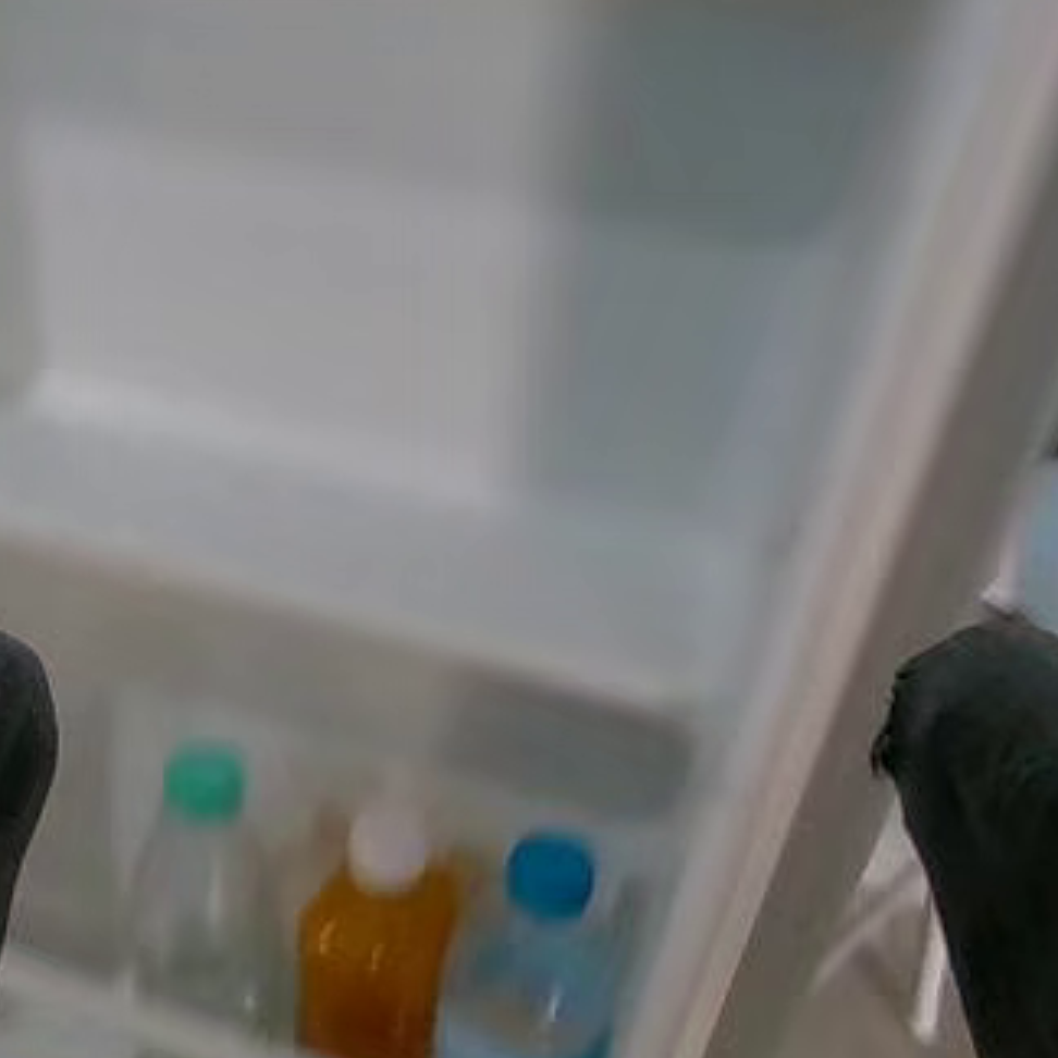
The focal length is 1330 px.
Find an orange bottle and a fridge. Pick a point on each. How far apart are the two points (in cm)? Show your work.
Orange bottle: pixel (377, 925), depth ≈ 48.8 cm
Fridge: pixel (471, 318), depth ≈ 37.7 cm
Gap across the image ≈ 20.0 cm
Depth gap = 48.8 − 37.7 = 11.1 cm
Straight-line distance = √(gap across the image² + depth gap²) = √(20.0² + 11.1²) = 22.9 cm
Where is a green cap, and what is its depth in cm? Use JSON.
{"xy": [200, 778], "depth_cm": 47.7}
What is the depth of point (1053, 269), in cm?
27.4
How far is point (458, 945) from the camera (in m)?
0.486
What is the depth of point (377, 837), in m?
0.481
